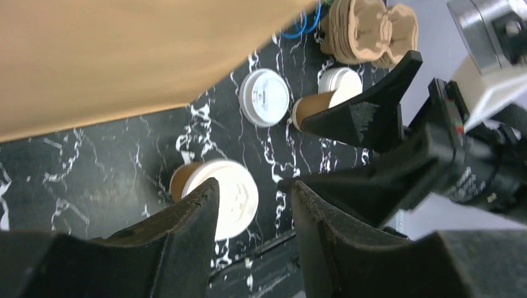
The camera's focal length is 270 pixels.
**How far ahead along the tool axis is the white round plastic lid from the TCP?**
6.7 cm

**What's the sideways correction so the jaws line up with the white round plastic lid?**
Left: 2.8 cm

